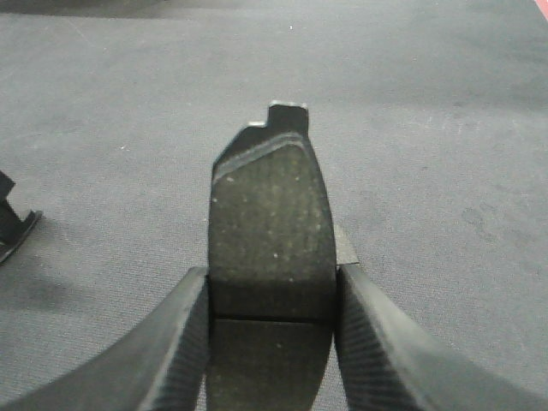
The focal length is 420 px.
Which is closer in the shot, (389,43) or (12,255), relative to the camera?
(12,255)

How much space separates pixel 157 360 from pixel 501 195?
45.7cm

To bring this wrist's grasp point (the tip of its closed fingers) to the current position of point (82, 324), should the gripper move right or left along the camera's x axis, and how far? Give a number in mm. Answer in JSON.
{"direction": "left", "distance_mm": 166}

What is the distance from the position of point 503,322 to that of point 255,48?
0.58 meters

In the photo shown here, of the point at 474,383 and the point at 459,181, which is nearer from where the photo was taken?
the point at 474,383

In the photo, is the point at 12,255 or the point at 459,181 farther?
the point at 459,181

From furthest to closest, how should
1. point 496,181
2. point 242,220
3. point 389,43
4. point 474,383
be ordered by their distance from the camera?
point 389,43 > point 496,181 > point 242,220 > point 474,383

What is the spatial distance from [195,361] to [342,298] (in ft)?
0.13

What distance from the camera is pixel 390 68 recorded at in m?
0.67

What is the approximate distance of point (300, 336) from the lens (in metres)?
0.12

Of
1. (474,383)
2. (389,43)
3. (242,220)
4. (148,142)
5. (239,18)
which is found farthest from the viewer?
(239,18)

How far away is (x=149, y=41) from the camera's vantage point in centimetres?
79.1

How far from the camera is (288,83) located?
0.65m

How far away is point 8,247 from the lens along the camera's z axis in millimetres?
421

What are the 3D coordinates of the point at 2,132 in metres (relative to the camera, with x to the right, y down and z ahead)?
(-0.380, -0.083, 0.593)

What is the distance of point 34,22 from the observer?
89.8 centimetres

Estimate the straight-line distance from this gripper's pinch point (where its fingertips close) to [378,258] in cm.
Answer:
29.7

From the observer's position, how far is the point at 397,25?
2.564ft

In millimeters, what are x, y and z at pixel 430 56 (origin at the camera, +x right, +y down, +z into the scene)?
(250, -217, 686)

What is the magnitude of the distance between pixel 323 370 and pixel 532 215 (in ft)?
1.29

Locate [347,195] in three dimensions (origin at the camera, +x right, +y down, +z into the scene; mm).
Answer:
(79, 4, 462)

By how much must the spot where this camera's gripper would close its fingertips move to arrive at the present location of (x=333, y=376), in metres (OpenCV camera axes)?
(0.044, 0.110, 0.202)

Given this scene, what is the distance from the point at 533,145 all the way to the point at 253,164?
50.5cm

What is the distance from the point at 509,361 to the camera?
0.32 metres

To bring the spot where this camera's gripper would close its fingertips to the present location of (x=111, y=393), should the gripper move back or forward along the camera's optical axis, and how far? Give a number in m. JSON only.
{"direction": "back", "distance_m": 0.059}

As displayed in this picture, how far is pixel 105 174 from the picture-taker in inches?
20.18

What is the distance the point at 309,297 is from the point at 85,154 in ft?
1.66
